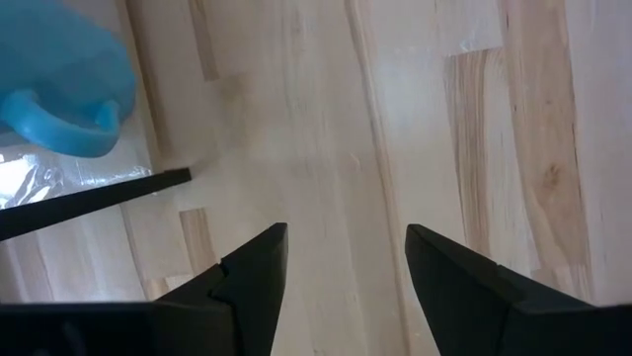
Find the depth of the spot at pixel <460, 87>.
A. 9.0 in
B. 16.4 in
A
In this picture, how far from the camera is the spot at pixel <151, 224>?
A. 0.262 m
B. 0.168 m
A
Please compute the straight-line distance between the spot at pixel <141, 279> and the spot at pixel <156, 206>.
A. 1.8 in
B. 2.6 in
B
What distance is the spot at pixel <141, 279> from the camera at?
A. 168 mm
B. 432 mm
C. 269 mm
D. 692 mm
C
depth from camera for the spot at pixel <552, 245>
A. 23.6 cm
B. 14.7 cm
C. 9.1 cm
A
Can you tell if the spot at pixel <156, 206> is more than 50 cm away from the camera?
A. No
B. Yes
A
